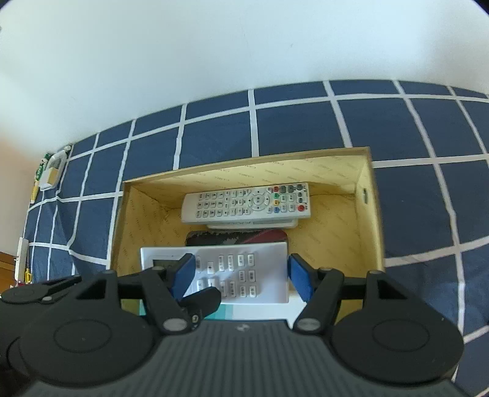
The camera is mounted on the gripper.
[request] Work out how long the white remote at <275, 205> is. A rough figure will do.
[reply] about 17 centimetres
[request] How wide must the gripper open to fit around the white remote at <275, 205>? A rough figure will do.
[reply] about 5 centimetres
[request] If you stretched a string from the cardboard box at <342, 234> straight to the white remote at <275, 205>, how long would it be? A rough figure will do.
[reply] about 10 centimetres
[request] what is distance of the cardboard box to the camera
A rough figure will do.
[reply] about 28 centimetres
